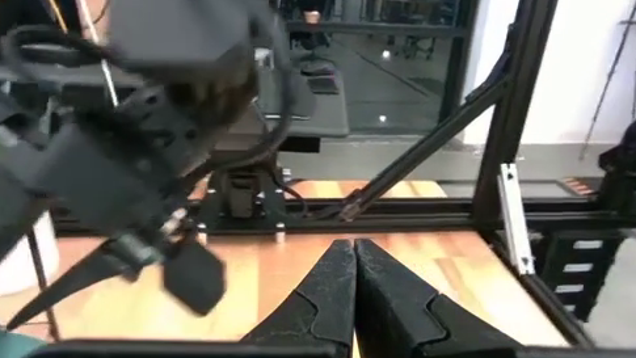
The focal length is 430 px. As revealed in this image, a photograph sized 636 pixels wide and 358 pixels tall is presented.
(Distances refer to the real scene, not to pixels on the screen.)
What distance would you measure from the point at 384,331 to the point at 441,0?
11.555ft

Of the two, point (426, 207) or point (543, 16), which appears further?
point (426, 207)

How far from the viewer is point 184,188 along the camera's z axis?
0.208 m

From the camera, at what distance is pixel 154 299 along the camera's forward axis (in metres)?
0.478

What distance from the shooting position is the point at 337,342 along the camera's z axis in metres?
0.058

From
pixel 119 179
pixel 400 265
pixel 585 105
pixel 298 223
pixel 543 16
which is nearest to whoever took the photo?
pixel 400 265

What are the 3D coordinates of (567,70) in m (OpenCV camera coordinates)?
(1.714, -0.749, 2.927)

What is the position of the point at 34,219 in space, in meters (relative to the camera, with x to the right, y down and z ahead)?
(-0.155, 0.022, 0.229)

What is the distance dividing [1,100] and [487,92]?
0.523 m

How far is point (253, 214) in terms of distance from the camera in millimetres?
618

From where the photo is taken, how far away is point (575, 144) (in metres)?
3.149

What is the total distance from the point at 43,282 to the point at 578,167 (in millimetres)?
3107

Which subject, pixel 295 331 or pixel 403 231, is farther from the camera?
pixel 403 231

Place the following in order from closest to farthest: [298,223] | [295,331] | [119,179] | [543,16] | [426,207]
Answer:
1. [295,331]
2. [119,179]
3. [543,16]
4. [298,223]
5. [426,207]

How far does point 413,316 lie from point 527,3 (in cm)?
56.3

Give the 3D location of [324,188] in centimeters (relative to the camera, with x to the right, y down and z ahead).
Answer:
(1.1, 1.6, 75.2)

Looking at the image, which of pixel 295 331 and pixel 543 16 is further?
pixel 543 16

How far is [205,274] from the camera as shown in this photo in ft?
0.815

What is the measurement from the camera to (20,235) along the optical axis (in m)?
0.230

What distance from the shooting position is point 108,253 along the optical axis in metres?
0.238

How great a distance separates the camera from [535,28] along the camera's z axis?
523 mm

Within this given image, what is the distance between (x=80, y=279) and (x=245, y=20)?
6.76 inches

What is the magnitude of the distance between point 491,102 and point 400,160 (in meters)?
0.141
